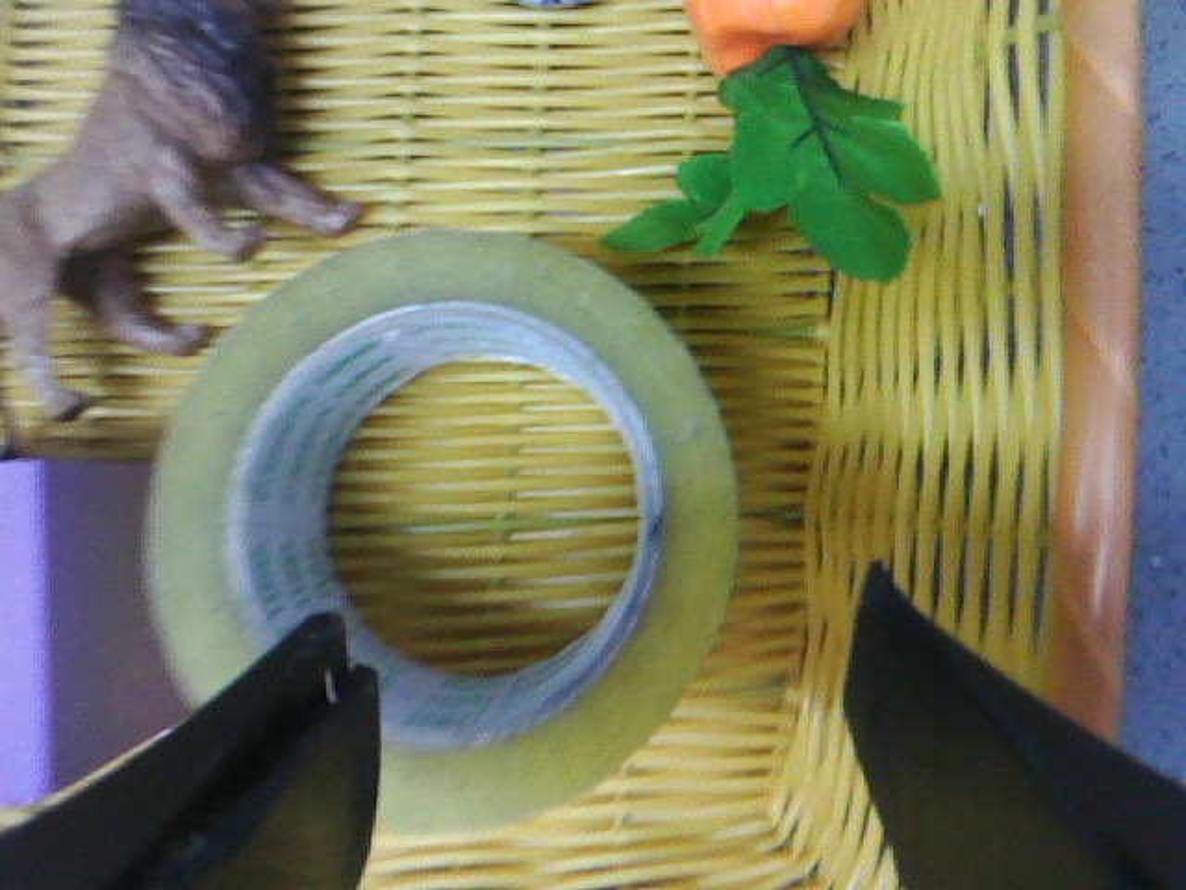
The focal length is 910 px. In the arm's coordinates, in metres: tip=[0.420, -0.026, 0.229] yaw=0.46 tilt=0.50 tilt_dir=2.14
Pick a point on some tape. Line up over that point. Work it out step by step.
Tape: pixel (697, 499)
Spot straight below the gripper: (626, 632)
Error right in the image ≈ 0.015 m
Error up in the image ≈ 0.025 m
Image right, in the arm's axes = (cos(yaw), sin(yaw)) = (cos(0.46), sin(0.46)) = (0.896, 0.444)
Image up, in the arm's axes = (-sin(yaw), cos(yaw)) = (-0.444, 0.896)
Move = error right × image right + error up × image up = 0.015 × (0.896, 0.444) + 0.025 × (-0.444, 0.896) = (0.002, 0.029) m
New position = tip + move = (0.420, -0.026) + (0.002, 0.029) = (0.422, 0.003) m
Length of the move = √(0.002² + 0.029²) = 0.029 m
Lined up before the move (within 0.02 m)? 0.029 ≥ 0.02, so no
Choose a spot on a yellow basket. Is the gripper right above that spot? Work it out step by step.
Yellow basket: pixel (1092, 369)
Spot straight below the gripper: (626, 632)
Error right in the image ≈ 0.084 m
Error up in the image ≈ 0.045 m
Image right, in the arm's axes = (cos(yaw), sin(yaw)) = (cos(0.46), sin(0.46)) = (0.896, 0.444)
Image up, in the arm's axes = (-sin(yaw), cos(yaw)) = (-0.444, 0.896)
Move = error right × image right + error up × image up = 0.084 × (0.896, 0.444) + 0.045 × (-0.444, 0.896) = (0.055, 0.078) m
New position = tip + move = (0.420, -0.026) + (0.055, 0.078) = (0.475, 0.052) m
Length of the move = √(0.055² + 0.078²) = 0.095 m
Lined up (within 0.02 m)? 0.095 ≥ 0.02, so no
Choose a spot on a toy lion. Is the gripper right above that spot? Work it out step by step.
Toy lion: pixel (169, 130)
Spot straight below the gripper: (626, 632)
Error right in the image ≈ -0.101 m
Error up in the image ≈ 0.113 m
Image right, in the arm's axes = (cos(yaw), sin(yaw)) = (cos(0.46), sin(0.46)) = (0.896, 0.444)
Image up, in the arm's axes = (-sin(yaw), cos(yaw)) = (-0.444, 0.896)
Move = error right × image right + error up × image up = -0.101 × (0.896, 0.444) + 0.113 × (-0.444, 0.896) = (-0.141, 0.056) m
New position = tip + move = (0.420, -0.026) + (-0.141, 0.056) = (0.279, 0.030) m
Length of the move = √((-0.141)² + 0.056²) = 0.152 m
Lined up (within 0.02 m)? 0.152 ≥ 0.02, so no
